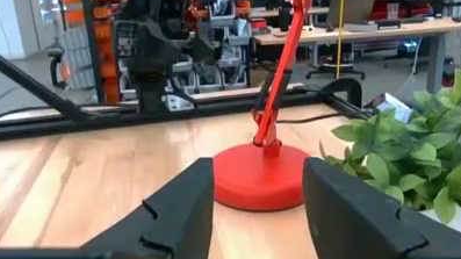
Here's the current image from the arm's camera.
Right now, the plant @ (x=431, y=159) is 19.4cm from the gripper tips.
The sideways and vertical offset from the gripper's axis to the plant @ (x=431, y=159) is 13.1cm right and 6.5cm down.
